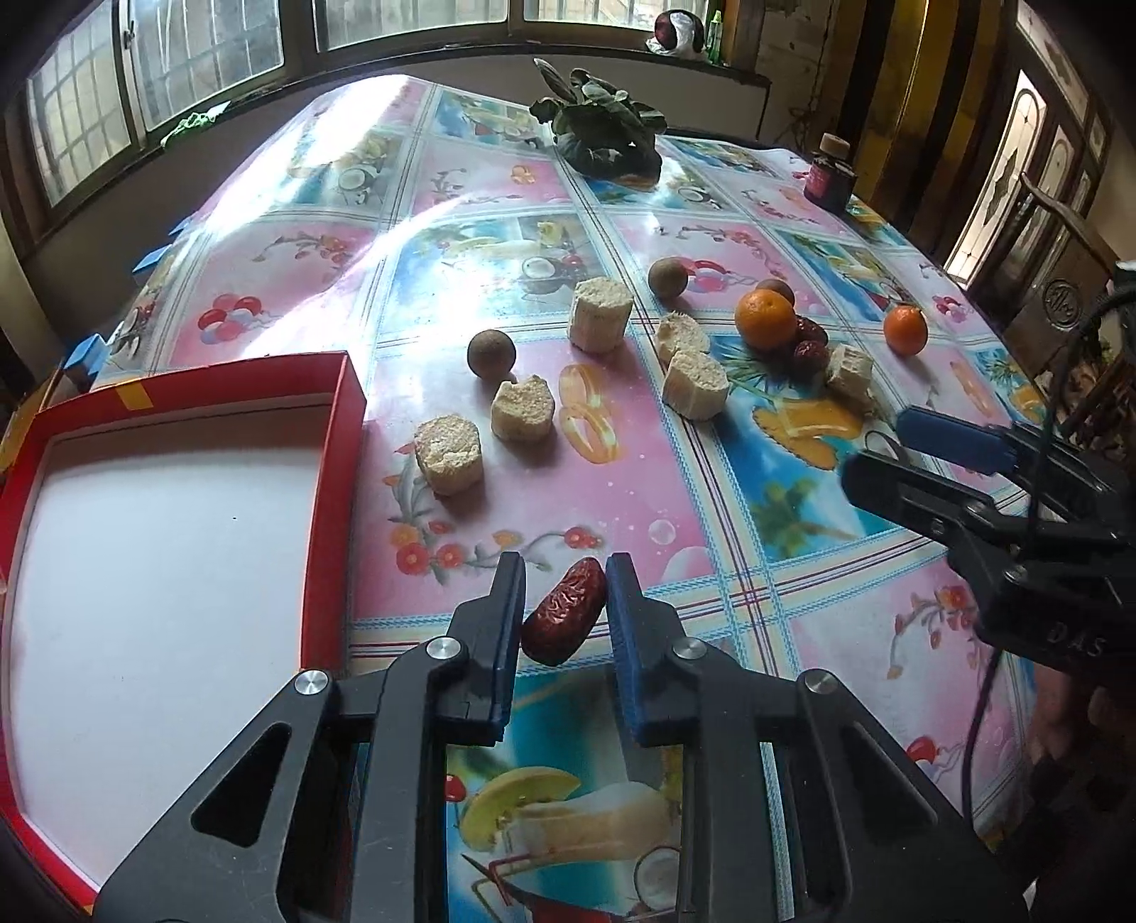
Out of the dark red date @ [558, 626] and the plant @ [605, 133], which is closer in?
A. the dark red date
B. the plant

A.

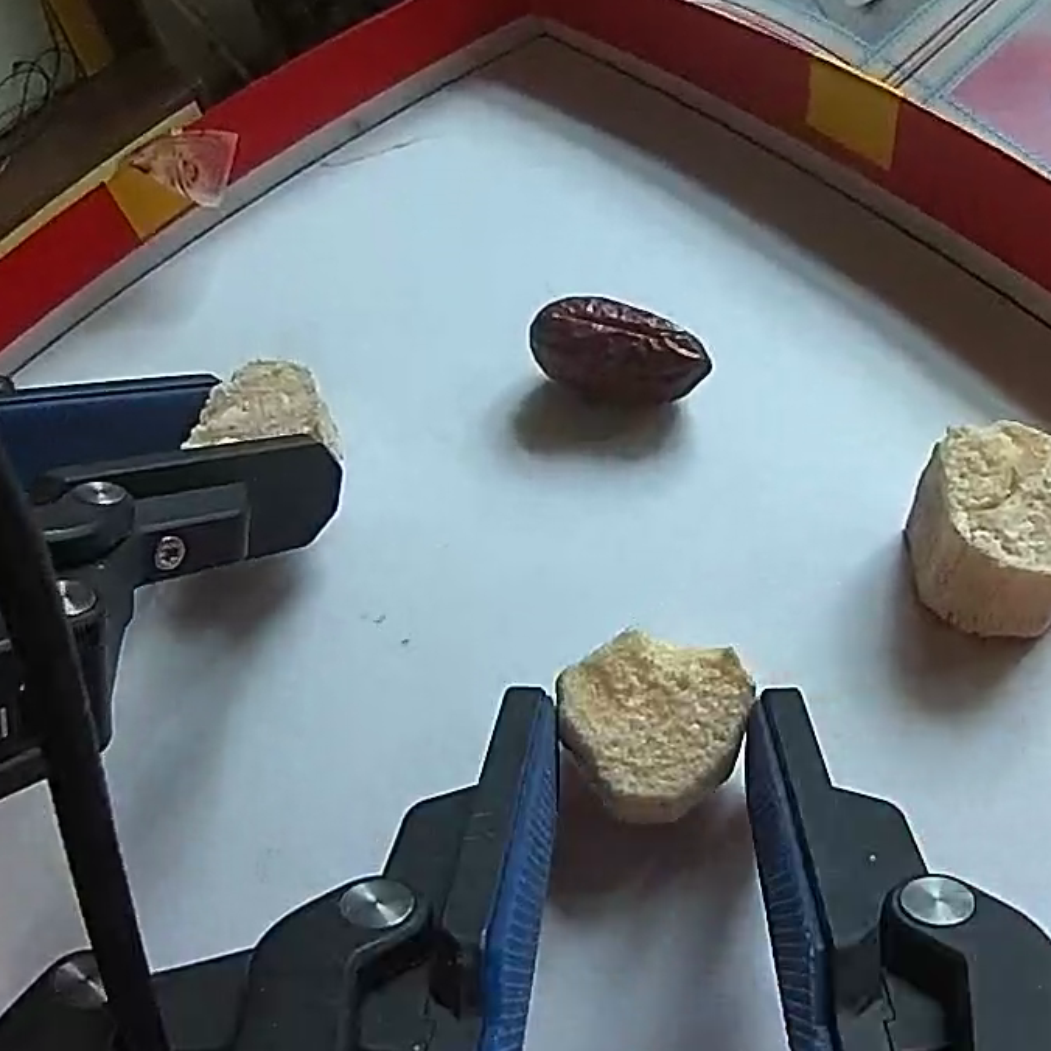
Out of the brown round fruit @ [614, 353] and the red-rimmed white tray, which is closer in?
A. the red-rimmed white tray
B. the brown round fruit

B.

